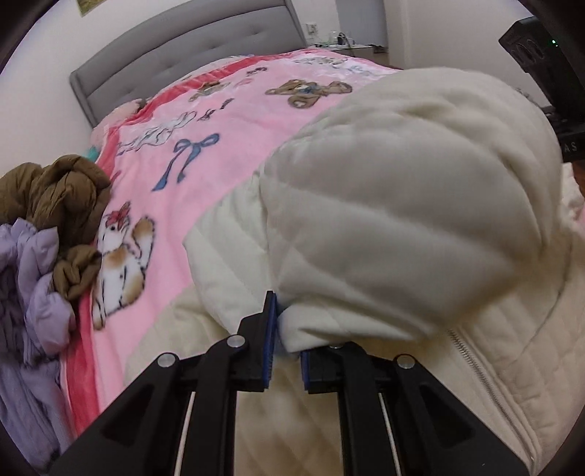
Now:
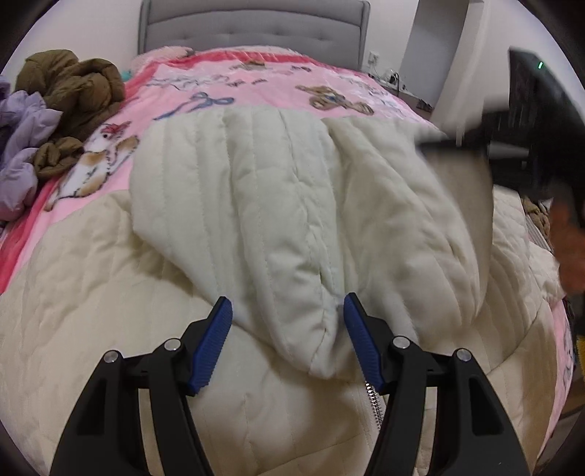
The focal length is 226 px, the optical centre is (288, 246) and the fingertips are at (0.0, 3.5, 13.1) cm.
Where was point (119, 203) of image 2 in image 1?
[191, 310]
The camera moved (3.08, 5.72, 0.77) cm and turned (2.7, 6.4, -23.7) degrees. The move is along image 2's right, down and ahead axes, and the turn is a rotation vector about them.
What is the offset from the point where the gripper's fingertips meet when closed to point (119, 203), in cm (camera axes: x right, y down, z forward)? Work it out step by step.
In image 1: (191, 310)
Lens distortion: too large to triangulate
Estimated depth: about 14.9 cm
Right of the camera: about -14.4 cm
Down from the camera: about -3.7 cm
Offset = (right, down, depth) - fingertips = (-14.4, -3.7, 14.9) - (0.0, 3.5, 13.1) = (-14.4, -7.2, 1.8) cm
Between the fingers? no
